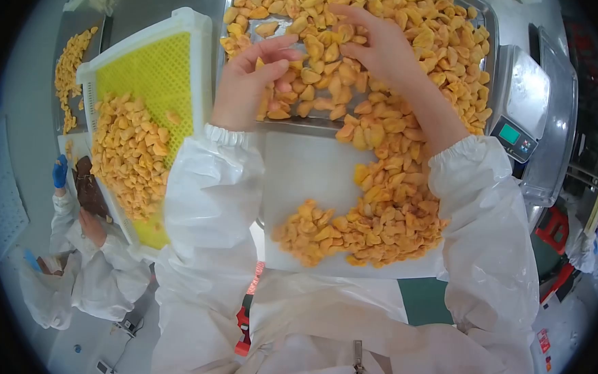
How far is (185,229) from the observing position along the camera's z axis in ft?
0.647

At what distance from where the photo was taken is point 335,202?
0.344m

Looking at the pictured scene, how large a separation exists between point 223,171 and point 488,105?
429mm

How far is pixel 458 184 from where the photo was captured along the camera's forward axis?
175 mm

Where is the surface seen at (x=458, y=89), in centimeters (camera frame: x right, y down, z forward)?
(24.3, -14.8, 22.4)

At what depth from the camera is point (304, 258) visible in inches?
15.59

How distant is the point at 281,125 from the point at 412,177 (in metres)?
0.216

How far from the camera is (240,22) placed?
0.235m

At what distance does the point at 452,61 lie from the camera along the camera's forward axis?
210mm

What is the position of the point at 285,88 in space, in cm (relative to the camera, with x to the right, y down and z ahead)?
(-1.5, -10.6, 20.8)

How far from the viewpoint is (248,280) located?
253 mm

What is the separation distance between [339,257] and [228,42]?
444mm

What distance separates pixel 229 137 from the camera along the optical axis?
0.183 m

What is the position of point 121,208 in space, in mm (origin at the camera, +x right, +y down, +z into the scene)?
(-494, 65, 425)

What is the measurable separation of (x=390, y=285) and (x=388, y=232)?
0.214 m

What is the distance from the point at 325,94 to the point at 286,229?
0.232 m

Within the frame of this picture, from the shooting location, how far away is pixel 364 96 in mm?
284
